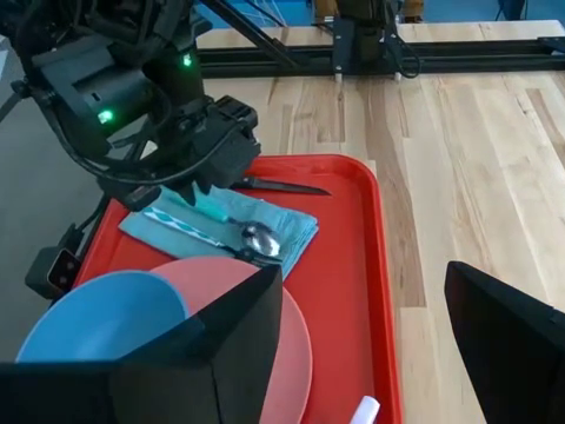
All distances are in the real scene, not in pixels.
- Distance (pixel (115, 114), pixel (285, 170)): 28 centimeters.
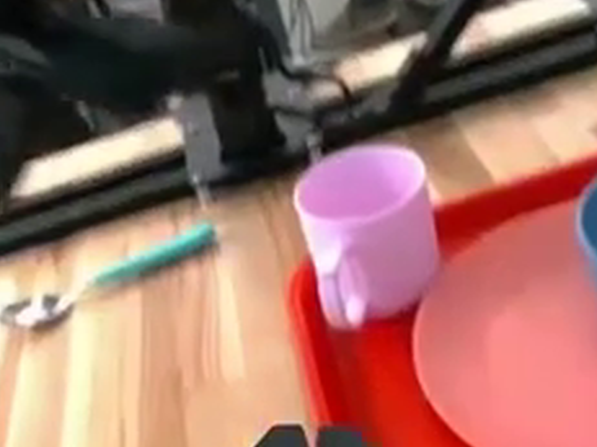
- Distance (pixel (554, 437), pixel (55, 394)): 35 centimeters.
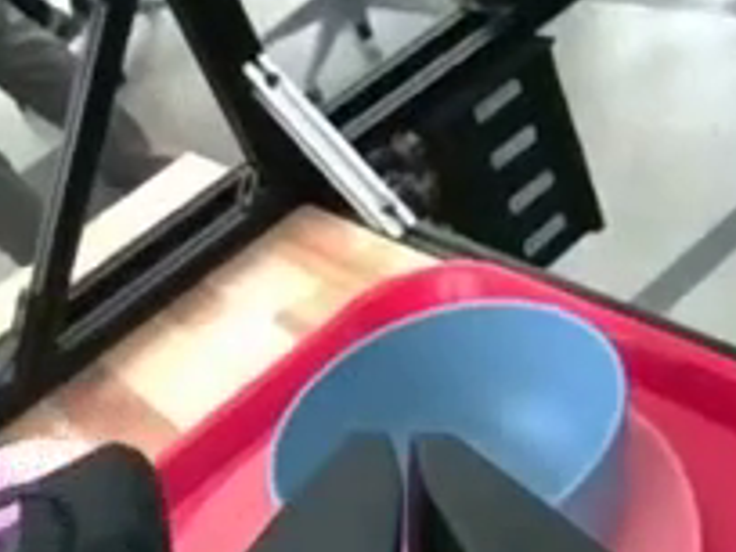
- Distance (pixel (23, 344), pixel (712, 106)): 180 centimeters.
